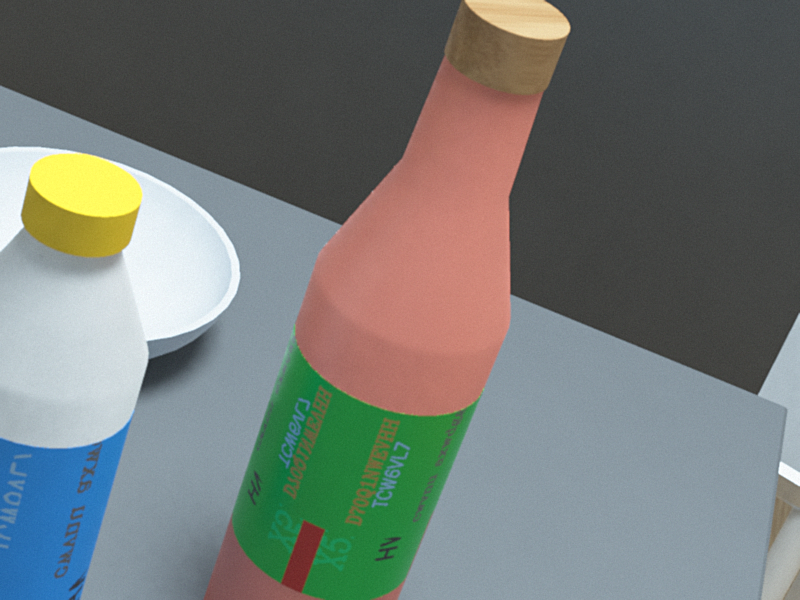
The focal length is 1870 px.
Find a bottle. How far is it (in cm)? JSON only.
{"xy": [395, 335], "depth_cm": 52.5}
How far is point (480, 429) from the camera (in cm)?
74.7
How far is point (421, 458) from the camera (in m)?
0.552
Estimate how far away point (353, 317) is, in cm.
52.8
